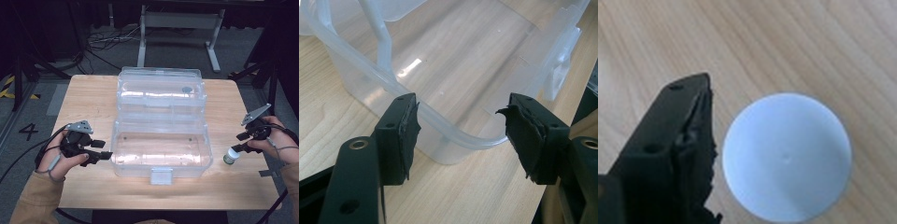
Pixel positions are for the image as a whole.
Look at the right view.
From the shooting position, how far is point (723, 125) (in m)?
0.195

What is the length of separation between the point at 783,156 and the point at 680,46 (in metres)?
0.083

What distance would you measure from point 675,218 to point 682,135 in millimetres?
14

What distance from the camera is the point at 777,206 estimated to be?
139mm

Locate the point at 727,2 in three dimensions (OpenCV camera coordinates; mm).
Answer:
(-8, -48, 196)

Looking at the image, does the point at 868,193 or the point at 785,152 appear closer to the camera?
the point at 785,152

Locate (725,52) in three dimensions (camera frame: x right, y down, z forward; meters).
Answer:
(-0.009, -0.026, 0.196)

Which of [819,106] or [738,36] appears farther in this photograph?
[738,36]

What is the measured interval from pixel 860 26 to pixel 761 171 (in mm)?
88

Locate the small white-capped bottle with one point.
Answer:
(788, 158)

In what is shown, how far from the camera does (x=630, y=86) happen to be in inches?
7.84

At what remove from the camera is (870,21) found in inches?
7.50

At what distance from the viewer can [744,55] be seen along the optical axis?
0.195 metres

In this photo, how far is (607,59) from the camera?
20.0 centimetres

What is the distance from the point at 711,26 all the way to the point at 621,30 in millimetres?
40

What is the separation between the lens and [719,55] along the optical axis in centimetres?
19.6

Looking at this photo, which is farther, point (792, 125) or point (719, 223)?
point (719, 223)

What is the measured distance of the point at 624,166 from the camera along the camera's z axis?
73mm
